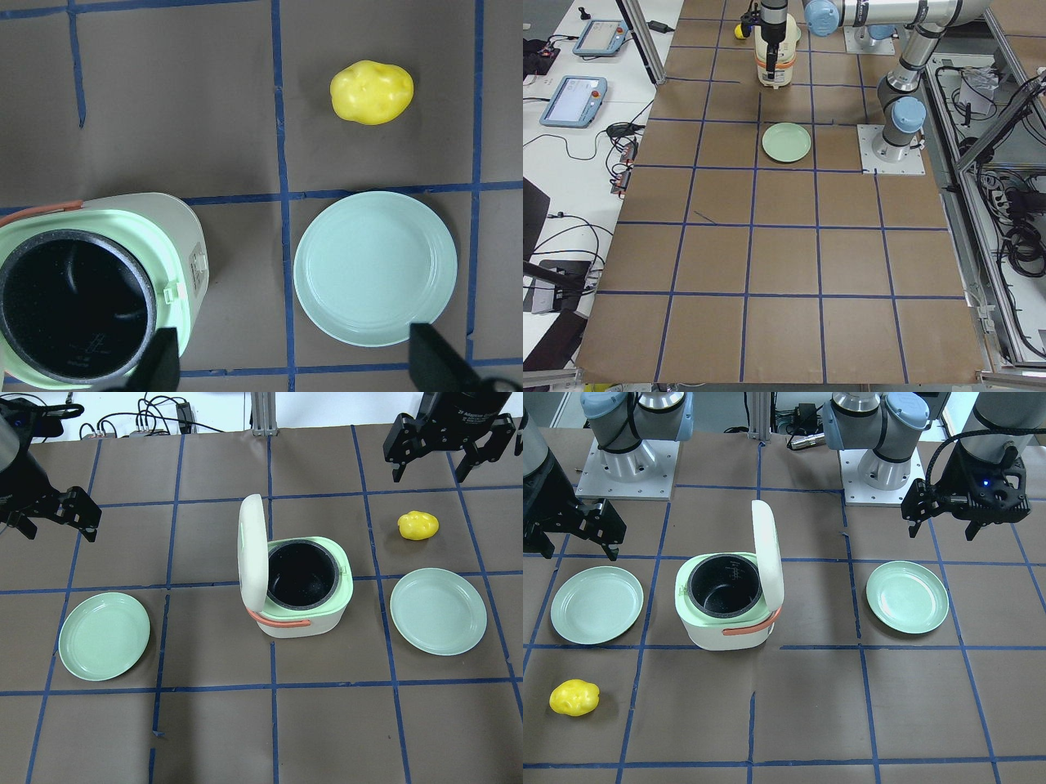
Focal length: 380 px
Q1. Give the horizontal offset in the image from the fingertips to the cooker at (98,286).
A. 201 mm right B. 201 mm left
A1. B

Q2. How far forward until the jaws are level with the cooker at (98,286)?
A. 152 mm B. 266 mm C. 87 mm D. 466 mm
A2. B

